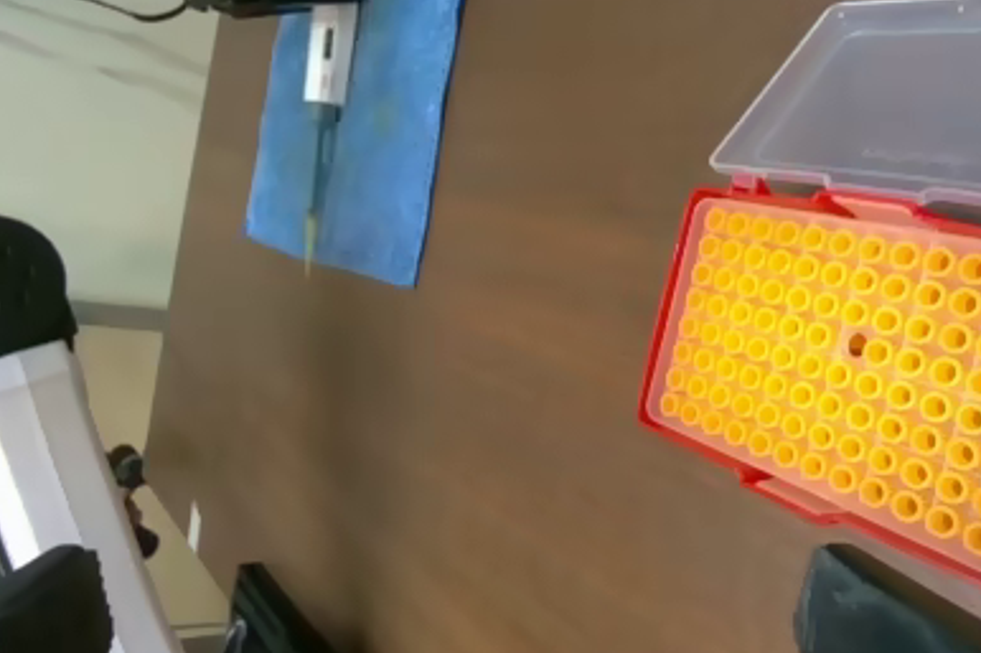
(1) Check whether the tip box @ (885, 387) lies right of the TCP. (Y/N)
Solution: Y
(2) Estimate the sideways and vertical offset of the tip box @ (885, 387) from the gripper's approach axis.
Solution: right: 11.5 centimetres; down: 5.3 centimetres
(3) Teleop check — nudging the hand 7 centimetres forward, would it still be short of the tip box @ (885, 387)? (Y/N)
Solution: Y
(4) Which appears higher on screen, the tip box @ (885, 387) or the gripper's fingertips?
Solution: the tip box @ (885, 387)
